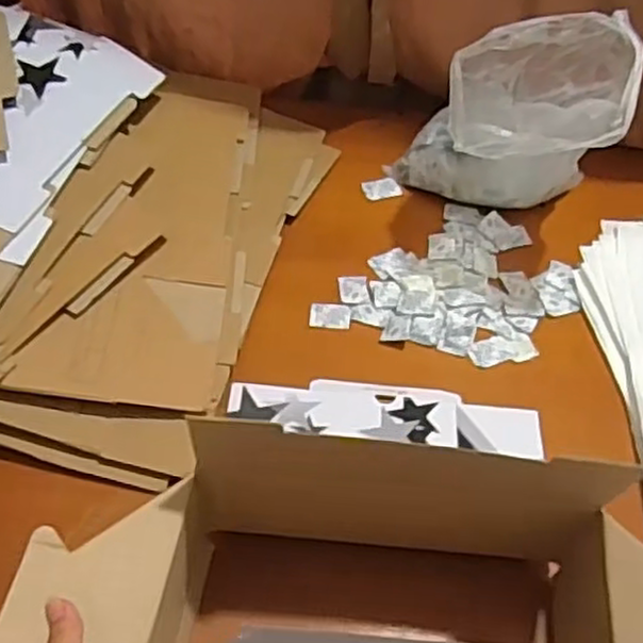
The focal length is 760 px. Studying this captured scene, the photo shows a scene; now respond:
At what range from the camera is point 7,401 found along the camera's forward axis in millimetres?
639

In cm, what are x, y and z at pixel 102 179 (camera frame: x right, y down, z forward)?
(-21.5, -14.0, 75.2)

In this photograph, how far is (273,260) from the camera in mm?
785

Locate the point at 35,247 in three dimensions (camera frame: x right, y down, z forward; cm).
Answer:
(-25.5, -6.6, 68.6)

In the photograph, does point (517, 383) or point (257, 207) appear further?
point (257, 207)

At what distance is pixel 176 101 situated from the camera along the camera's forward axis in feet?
2.862

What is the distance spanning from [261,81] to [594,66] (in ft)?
1.399

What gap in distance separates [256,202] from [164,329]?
0.192m

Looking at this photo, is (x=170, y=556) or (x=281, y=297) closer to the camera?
(x=170, y=556)

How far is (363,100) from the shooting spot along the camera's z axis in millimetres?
1040

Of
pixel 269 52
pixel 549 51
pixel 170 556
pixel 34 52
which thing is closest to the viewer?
pixel 170 556

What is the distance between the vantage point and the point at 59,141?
750 mm

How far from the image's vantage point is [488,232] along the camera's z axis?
2.739 feet

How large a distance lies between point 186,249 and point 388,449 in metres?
0.297

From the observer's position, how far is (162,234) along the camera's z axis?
75.1 centimetres

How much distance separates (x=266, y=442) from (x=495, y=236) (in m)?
0.384

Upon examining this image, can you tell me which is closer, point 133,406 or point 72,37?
point 133,406

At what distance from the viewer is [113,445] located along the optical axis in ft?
2.126

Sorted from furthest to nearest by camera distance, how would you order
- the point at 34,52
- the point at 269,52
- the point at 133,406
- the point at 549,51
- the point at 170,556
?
1. the point at 269,52
2. the point at 34,52
3. the point at 549,51
4. the point at 133,406
5. the point at 170,556

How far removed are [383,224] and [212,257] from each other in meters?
0.203

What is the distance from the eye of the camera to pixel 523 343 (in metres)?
0.751

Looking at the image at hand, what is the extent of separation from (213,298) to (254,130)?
0.810ft

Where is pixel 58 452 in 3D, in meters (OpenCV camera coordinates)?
(-0.221, 0.110, 0.645)
